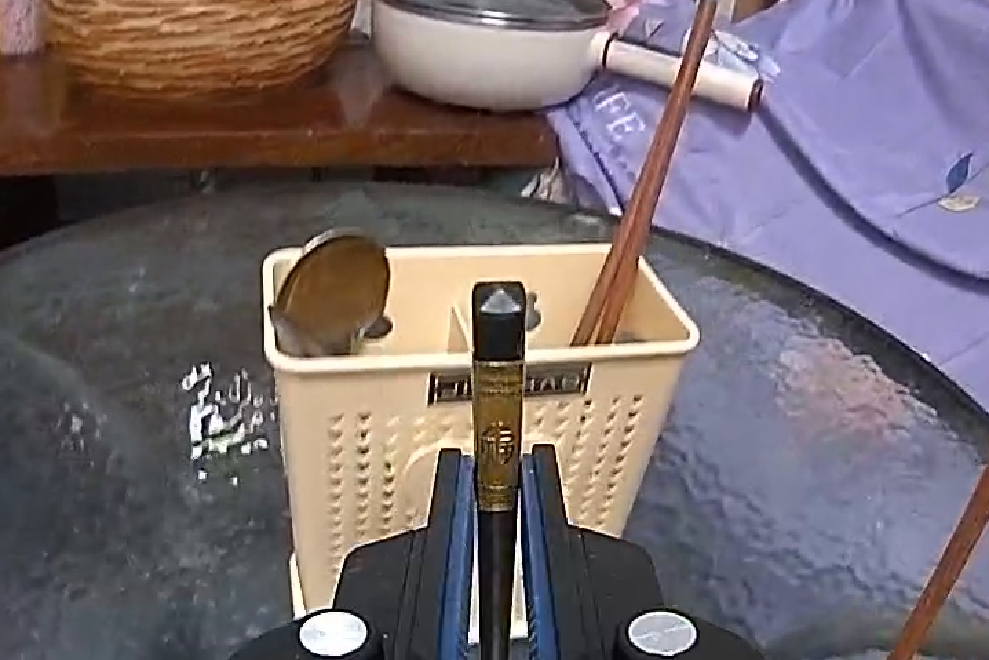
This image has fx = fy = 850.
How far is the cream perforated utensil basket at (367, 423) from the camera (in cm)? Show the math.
Physical size ≈ 13.3 cm
Edges: (279, 431), (676, 378)
Size in pixels = sqrt((676 - 279)^2 + (431 - 378)^2) = 401 px
Depth = focal length * physical size / size in pixels = 850 * 13.3 / 401 = 28.2 cm
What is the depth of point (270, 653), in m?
0.076
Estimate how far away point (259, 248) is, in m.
0.628
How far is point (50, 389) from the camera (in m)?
0.443
